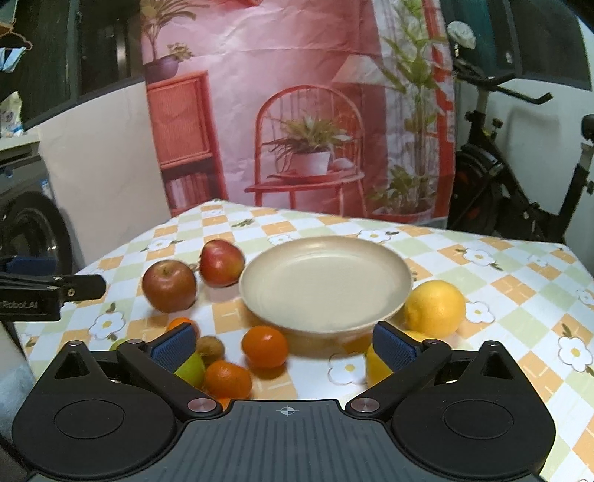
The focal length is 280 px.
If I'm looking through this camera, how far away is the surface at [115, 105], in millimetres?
920mm
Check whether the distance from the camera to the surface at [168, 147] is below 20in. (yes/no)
no
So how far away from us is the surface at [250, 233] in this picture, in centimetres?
50.5cm
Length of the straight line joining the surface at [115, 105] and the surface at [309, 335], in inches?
50.0in
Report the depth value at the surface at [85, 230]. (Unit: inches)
44.2in
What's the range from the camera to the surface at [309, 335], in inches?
9.3in
